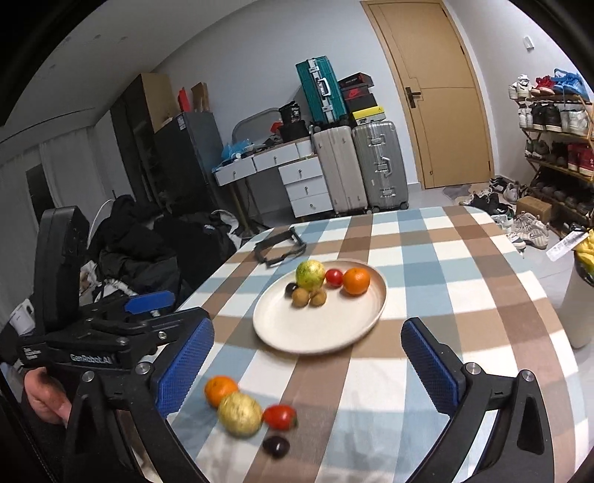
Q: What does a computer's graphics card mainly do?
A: Renders images for the display
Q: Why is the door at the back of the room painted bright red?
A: It isn't red; it's light brown.
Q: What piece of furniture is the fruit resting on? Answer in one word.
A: Table
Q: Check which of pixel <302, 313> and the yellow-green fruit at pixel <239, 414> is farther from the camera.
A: Pixel <302, 313>.
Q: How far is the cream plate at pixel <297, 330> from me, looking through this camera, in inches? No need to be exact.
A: About 12 inches.
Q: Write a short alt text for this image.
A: A gripper reaches over a checked tablecloth towards fruit in a cluttered room.
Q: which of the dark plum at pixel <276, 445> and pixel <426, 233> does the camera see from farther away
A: Pixel <426, 233>.
